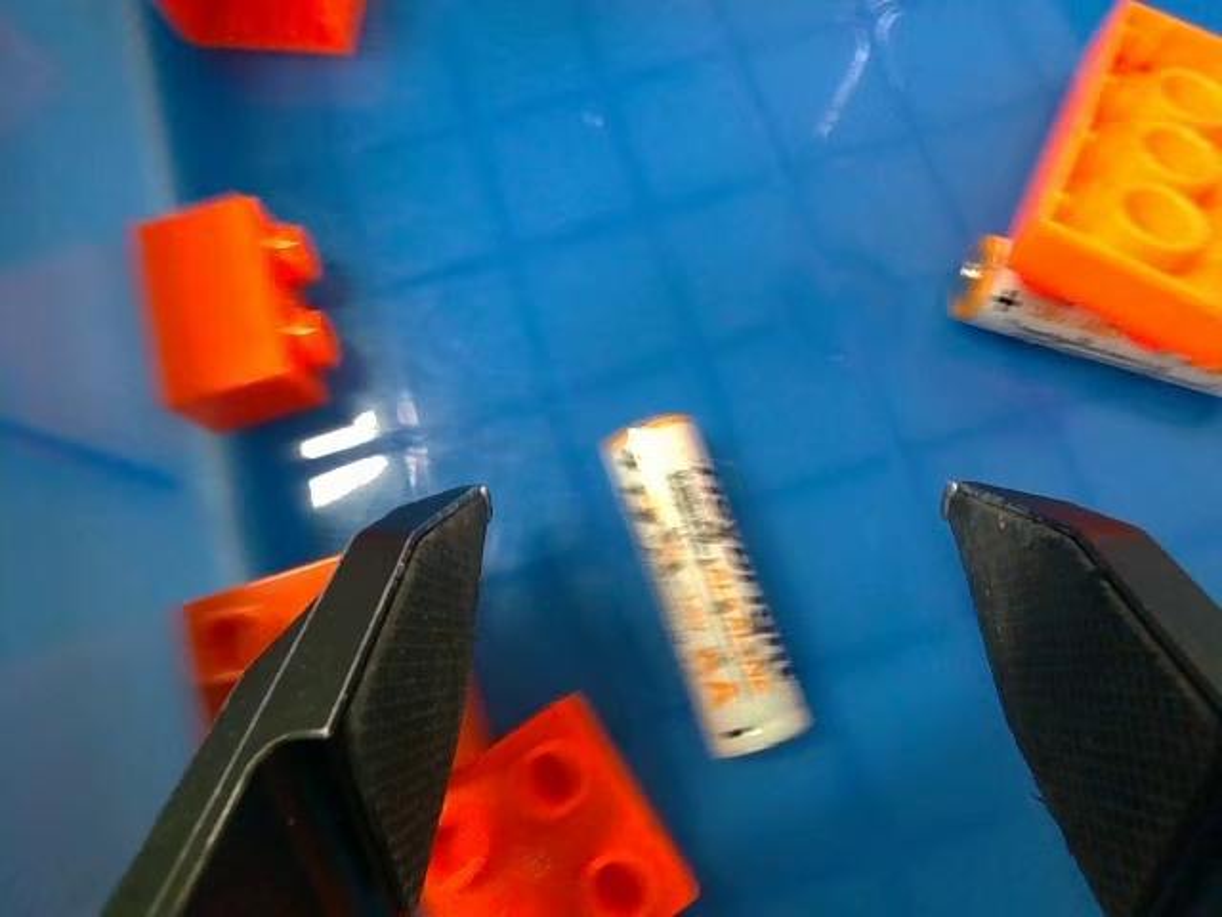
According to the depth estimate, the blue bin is 14cm from the camera.
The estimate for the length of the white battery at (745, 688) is 5cm.
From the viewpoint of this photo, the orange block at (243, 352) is 11cm away.
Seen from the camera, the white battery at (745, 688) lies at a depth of 11cm.
